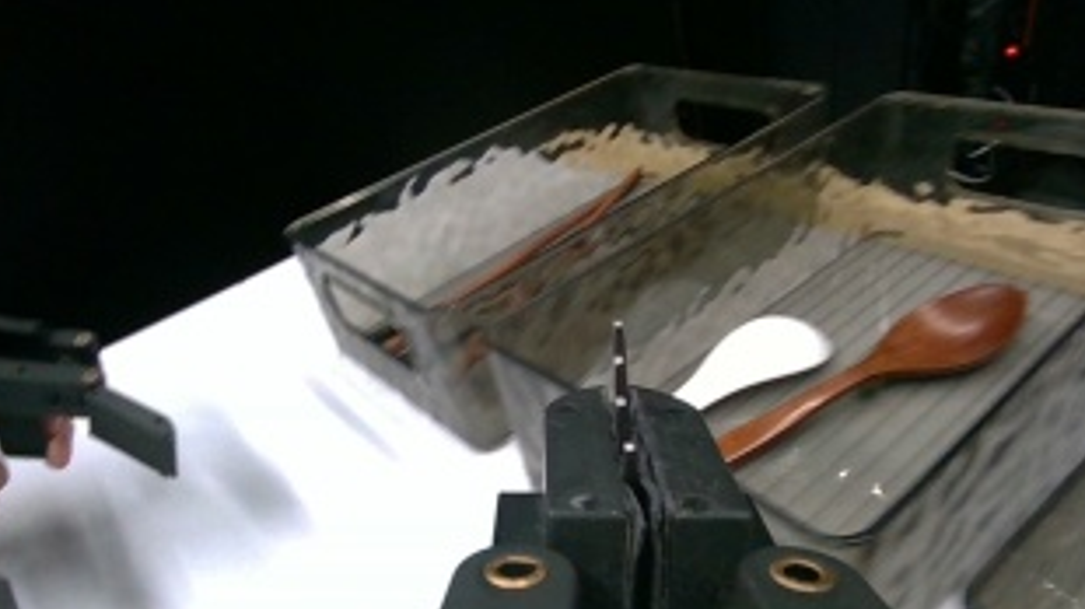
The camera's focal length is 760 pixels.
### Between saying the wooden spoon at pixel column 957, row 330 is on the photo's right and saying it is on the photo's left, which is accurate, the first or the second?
the first

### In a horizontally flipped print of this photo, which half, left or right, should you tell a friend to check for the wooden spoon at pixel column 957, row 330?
left

